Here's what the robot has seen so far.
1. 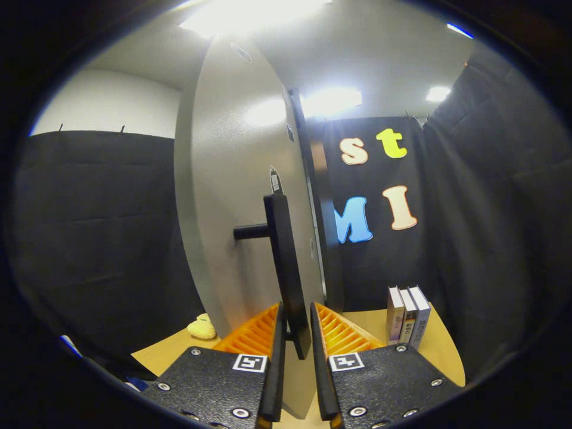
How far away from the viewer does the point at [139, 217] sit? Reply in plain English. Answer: Measured from the camera, the point at [139, 217] is 92.1 centimeters away.
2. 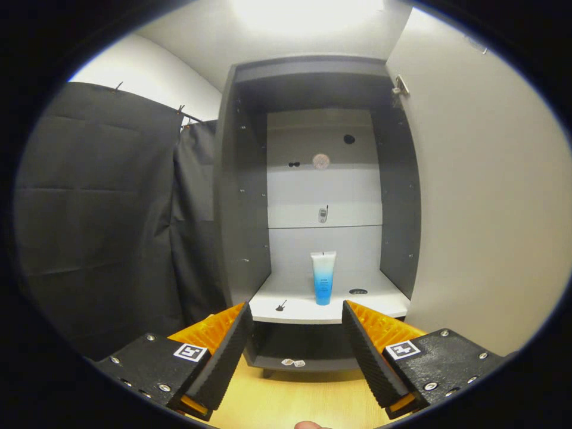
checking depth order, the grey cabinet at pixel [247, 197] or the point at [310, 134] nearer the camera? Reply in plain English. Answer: Of the two, the grey cabinet at pixel [247, 197] and the point at [310, 134], the one nearest the camera is the grey cabinet at pixel [247, 197].
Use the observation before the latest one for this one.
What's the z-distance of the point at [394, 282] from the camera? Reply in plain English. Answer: The depth at the point at [394, 282] is 94.0 centimeters.
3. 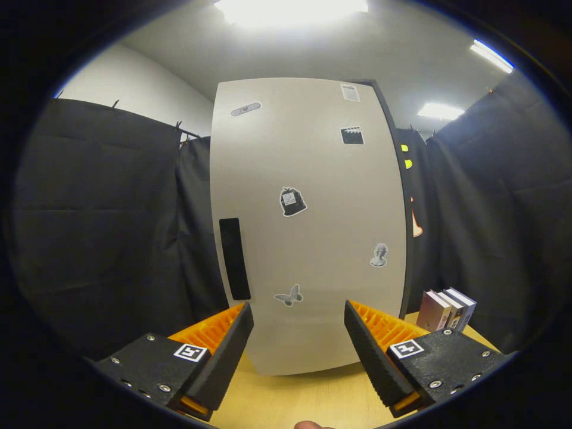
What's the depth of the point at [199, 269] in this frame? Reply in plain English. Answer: The point at [199, 269] is at a depth of 91.0 centimeters.
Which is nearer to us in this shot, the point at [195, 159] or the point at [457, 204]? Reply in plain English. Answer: Checking the point at [195, 159] against the point at [457, 204], the one with less depth is the point at [457, 204].
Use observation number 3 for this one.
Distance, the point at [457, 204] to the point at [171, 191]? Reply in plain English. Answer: A straight line from the point at [457, 204] to the point at [171, 191] would be 166.3 centimeters long.
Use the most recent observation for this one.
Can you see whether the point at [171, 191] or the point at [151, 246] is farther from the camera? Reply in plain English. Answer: Out of the point at [171, 191] and the point at [151, 246], the one further from the camera is the point at [171, 191].
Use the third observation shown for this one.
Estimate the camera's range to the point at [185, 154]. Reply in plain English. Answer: The depth of the point at [185, 154] is 108.7 centimeters.
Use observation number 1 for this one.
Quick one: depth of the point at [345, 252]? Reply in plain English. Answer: The distance from the camera to the point at [345, 252] is 105.9 centimeters.
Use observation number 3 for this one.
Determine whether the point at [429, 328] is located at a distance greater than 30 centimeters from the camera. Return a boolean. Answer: True
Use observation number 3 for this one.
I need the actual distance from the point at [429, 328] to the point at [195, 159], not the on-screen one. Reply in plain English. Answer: The straight-line distance between the point at [429, 328] and the point at [195, 159] is 148.3 centimeters.
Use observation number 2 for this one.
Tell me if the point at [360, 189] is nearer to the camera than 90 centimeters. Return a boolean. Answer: True
